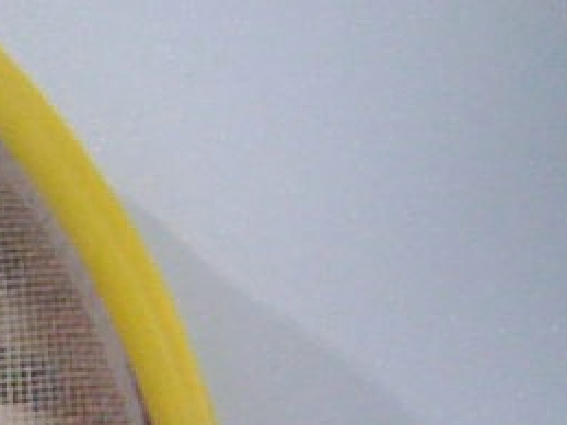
[INFO] lens-to-spot at pixel (263, 58) distance (inches): 10.0
[INFO] the spot at pixel (79, 31) observed depth (inches): 9.9
[INFO] the spot at pixel (355, 115) camera distance (inches): 10.0
[INFO] additional distance the spot at pixel (388, 274) beyond the spot at pixel (123, 338) (inches): 3.3
[INFO] viewer distance to the spot at pixel (171, 95) (inches): 9.9
[INFO] Distance (the spot at pixel (355, 115), the spot at pixel (7, 145)) (inches): 4.2
[INFO] viewer distance to the spot at pixel (7, 145) (inches): 6.5
